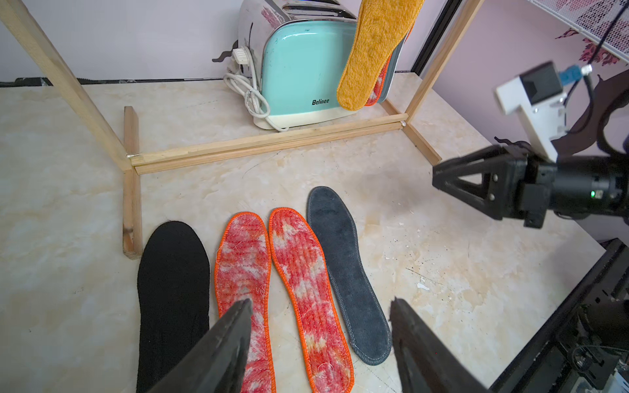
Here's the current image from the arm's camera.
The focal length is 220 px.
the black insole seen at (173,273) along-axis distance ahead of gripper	0.140 m
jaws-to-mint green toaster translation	0.030 m left; 0.134 m up; 0.362 m forward
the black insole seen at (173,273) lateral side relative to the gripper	Left
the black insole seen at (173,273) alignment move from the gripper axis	0.182 m left; 0.128 m down
